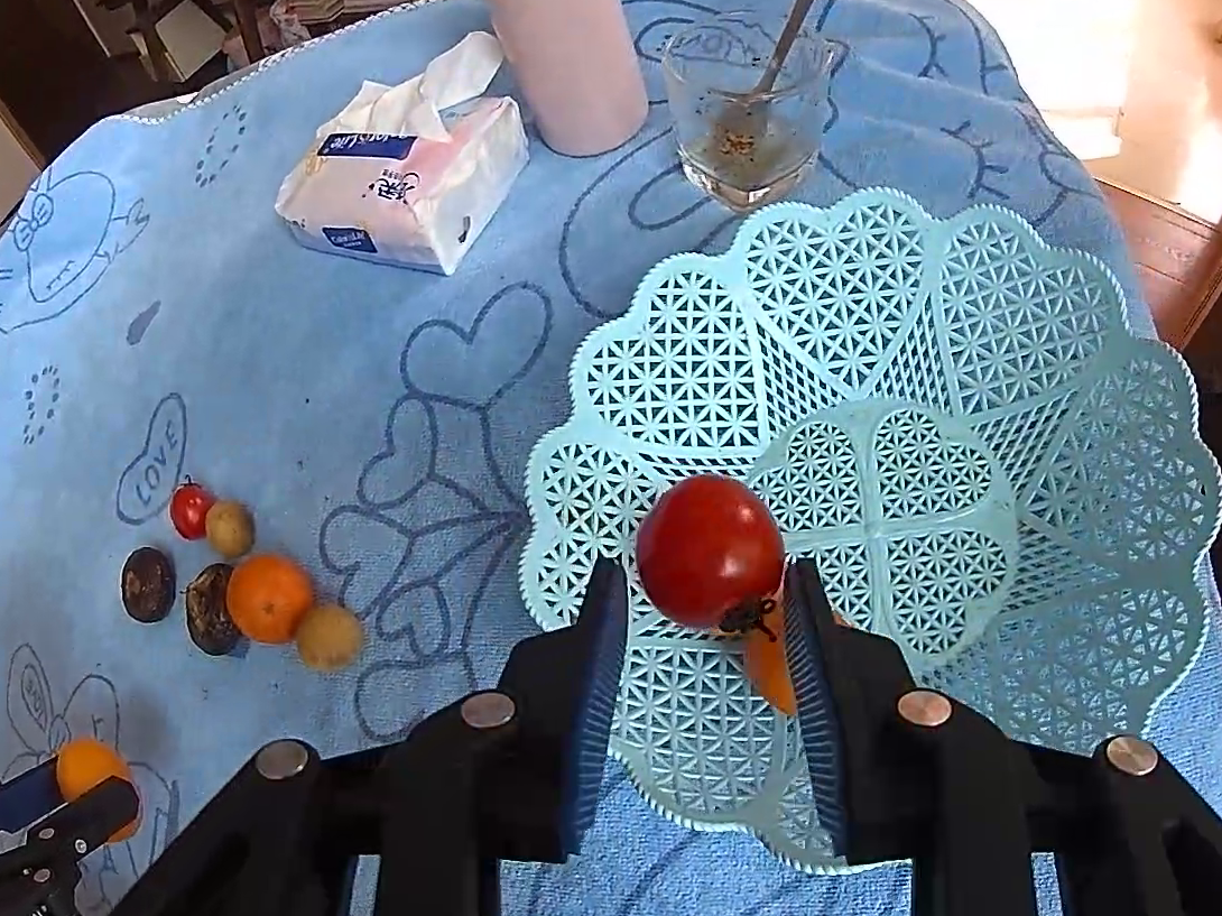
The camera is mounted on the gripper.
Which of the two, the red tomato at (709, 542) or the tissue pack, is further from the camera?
the tissue pack
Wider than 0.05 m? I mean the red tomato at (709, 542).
no
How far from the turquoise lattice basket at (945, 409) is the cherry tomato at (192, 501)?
0.34 m
